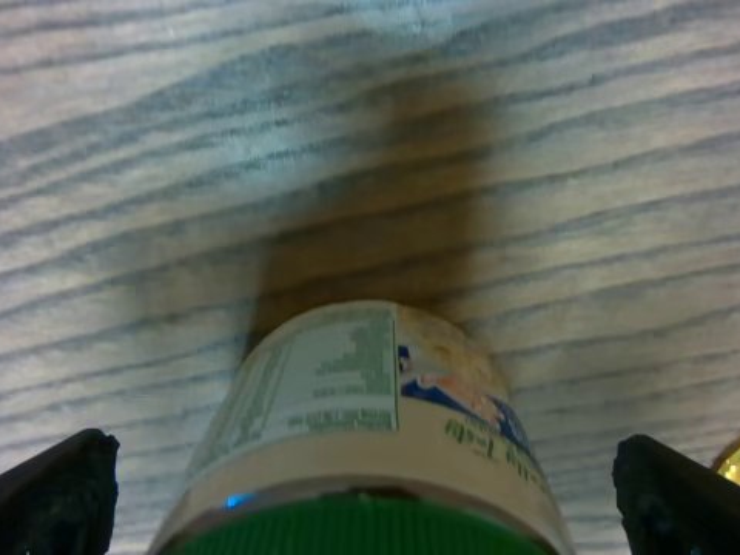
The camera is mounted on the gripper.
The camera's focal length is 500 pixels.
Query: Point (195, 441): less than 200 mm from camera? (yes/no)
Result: yes
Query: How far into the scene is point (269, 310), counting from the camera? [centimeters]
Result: 11.6 cm
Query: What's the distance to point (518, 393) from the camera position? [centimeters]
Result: 12.3 cm
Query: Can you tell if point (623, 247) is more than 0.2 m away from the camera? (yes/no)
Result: no
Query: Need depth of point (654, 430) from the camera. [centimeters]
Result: 12.6 cm
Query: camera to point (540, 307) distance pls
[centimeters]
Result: 11.5 cm
